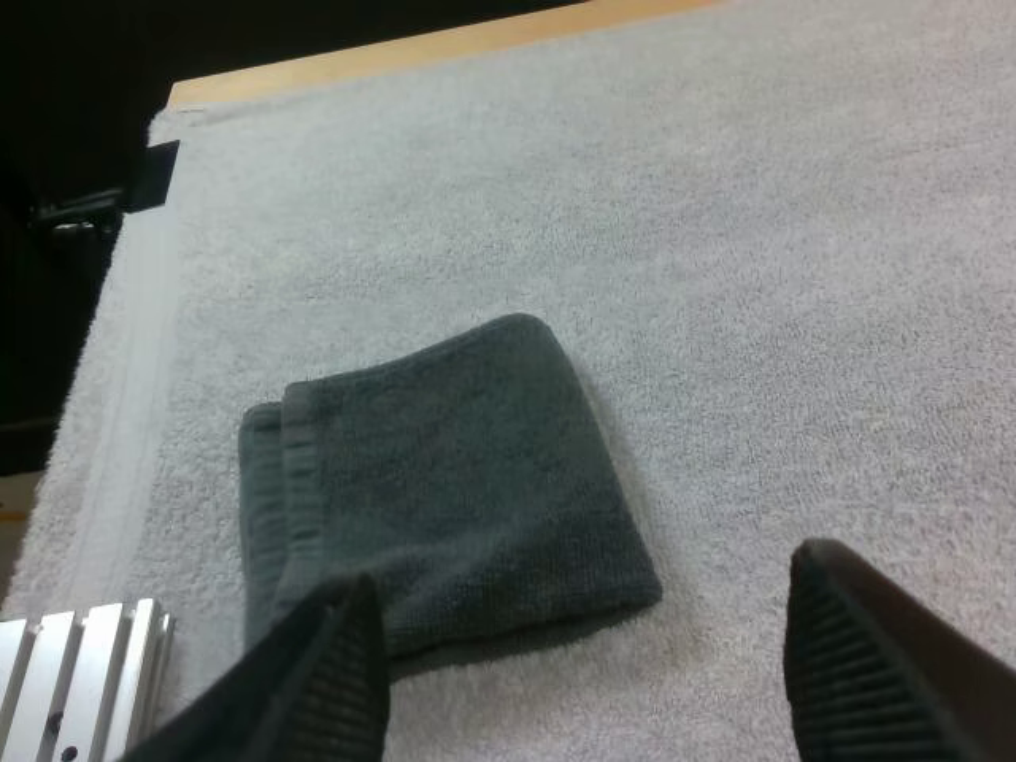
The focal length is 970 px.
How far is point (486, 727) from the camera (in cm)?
30.8
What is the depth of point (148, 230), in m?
0.524
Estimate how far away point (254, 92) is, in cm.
60.0
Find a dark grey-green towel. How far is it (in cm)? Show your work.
Position in the image: (446, 472)
Endpoints: (245, 570), (608, 455)
Size in pixels = sqrt((608 - 245)^2 + (570 - 455)^2) = 381 px
Real size: about 13.2 cm
Distance = focal length * real size / size in pixels = 970 * 13.2 / 381 = 33.6 cm
